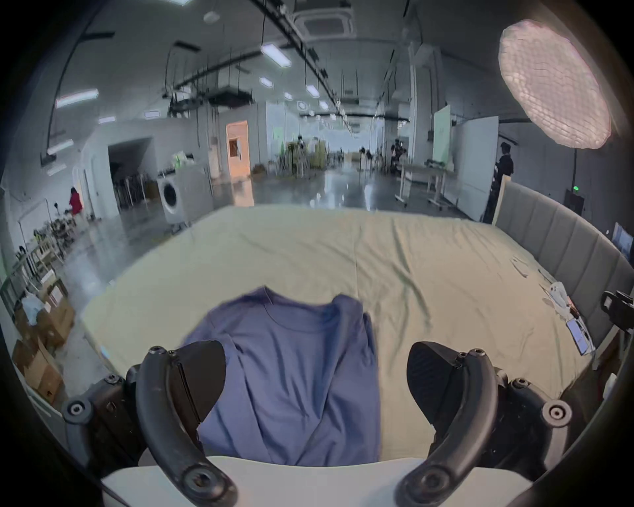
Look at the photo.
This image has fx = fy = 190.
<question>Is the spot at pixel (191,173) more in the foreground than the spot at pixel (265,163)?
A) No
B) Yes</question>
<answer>B)</answer>
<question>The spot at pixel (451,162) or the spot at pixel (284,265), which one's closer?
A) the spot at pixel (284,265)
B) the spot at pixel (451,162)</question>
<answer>A)</answer>
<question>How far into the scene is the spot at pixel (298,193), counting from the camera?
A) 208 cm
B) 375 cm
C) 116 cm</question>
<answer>B)</answer>
